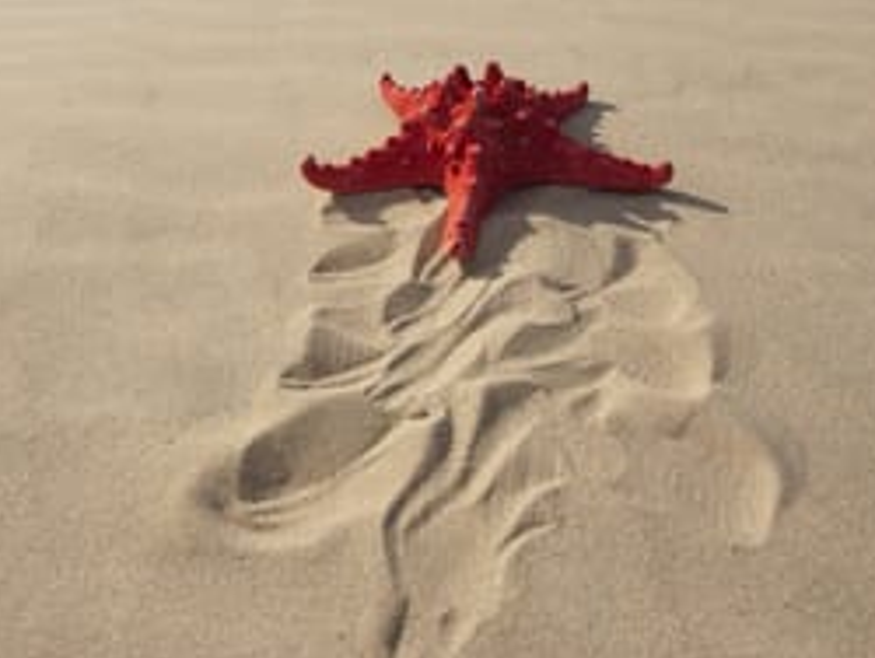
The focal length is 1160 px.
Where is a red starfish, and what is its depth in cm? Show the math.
Pixel: (481, 148)
Endpoints: (306, 159), (670, 166)
Apparent size = sqrt((670 - 306)^2 + (166 - 159)^2) = 364 px
Actual size: about 19.0 cm
Depth = focal length * actual size / apparent size = 1160 * 19.0 / 364 = 60.5 cm
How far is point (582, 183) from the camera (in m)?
0.607
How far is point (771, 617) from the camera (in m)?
0.385
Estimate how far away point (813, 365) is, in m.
0.477
